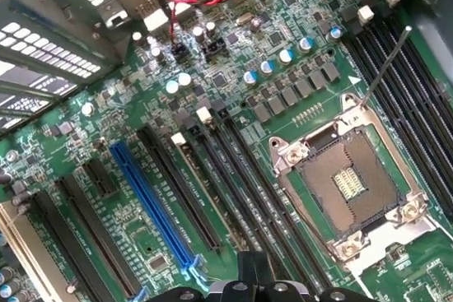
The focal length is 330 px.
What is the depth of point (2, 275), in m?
0.204
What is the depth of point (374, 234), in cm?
20.8
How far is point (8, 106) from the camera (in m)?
0.182
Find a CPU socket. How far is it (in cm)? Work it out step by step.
Pixel: (349, 189)
Edge pixels: (316, 129), (387, 246)
Apparent size = √((387 − 316)² + (246 − 129)²) = 137 px
Real size ≈ 8.7 cm
Depth = focal length × real size ÷ apparent size = 330 × 8.7 ÷ 137 = 21.0 cm
